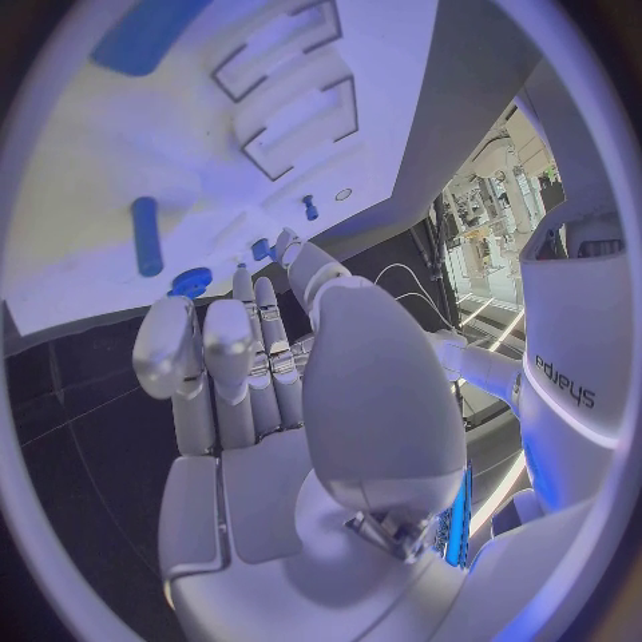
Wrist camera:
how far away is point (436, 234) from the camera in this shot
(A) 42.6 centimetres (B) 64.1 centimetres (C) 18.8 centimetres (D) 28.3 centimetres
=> B
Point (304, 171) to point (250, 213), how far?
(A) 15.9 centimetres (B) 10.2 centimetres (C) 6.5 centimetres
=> C
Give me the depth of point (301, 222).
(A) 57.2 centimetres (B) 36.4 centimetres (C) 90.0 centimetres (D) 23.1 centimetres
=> D
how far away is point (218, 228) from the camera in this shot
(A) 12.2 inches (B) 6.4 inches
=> B
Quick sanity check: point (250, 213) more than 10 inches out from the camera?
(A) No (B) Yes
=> A
